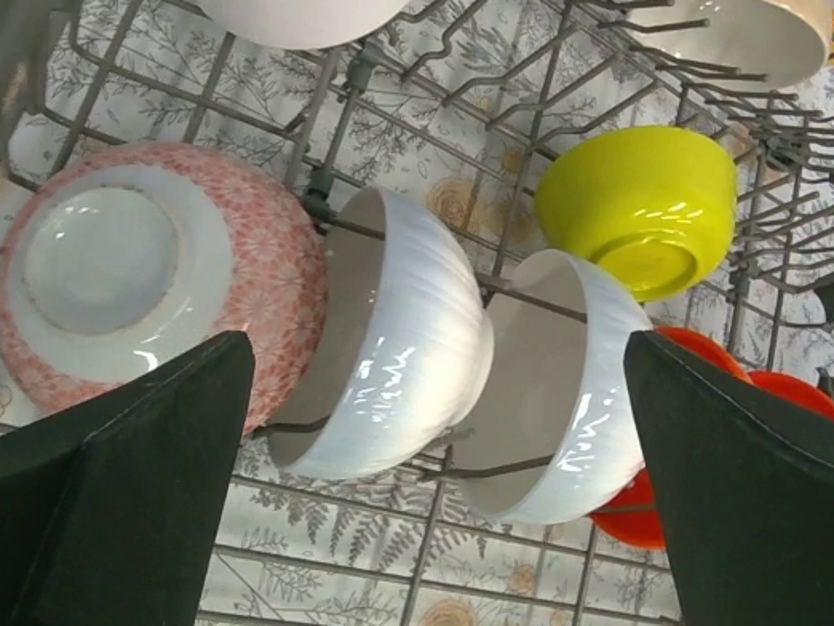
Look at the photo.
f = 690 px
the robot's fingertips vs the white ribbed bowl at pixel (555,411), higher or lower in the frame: Higher
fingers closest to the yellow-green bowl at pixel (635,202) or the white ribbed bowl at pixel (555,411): The white ribbed bowl
